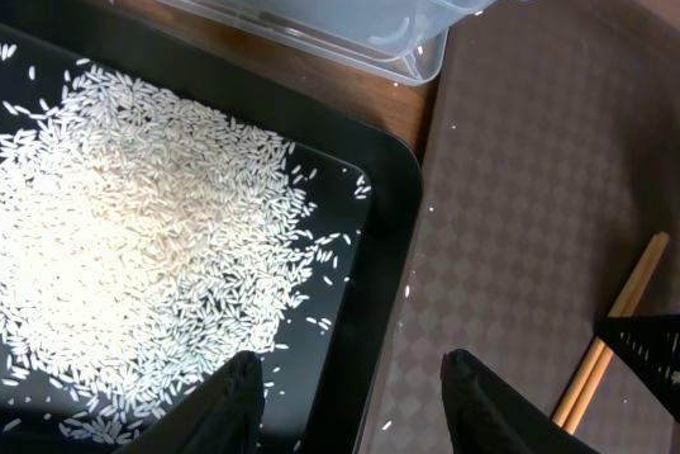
**Question:** how far left or right do the fingers have to go to be in line with the black tray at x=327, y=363
Tell me briefly.
**Answer:** From here, 11 mm left.

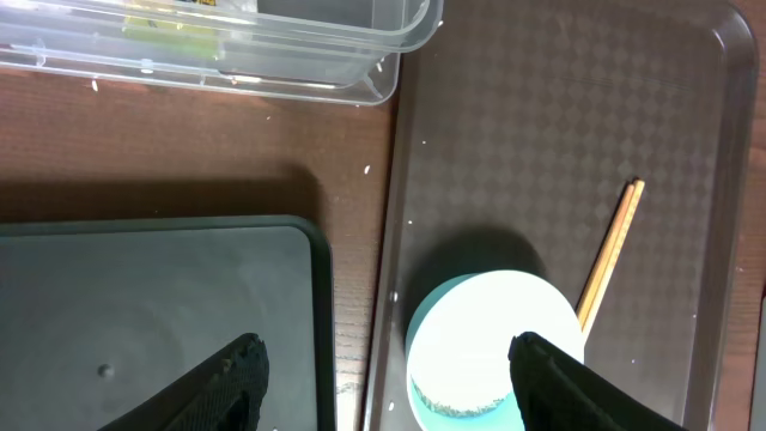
**Question:** how far left or right do the fingers have to go to be in line with the black tray at x=572, y=95
Tell me briefly.
**Answer:** From here, 143 mm right.

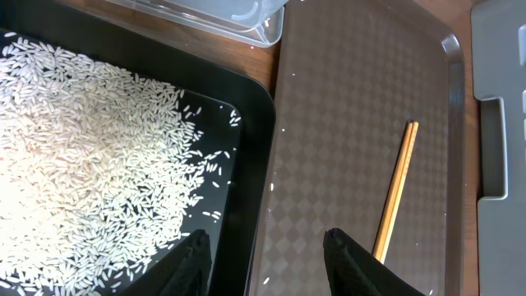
**Question:** how far left or right do the fingers have to go to be in line with the black tray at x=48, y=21
Tell me briefly.
**Answer:** From here, 126 mm left.

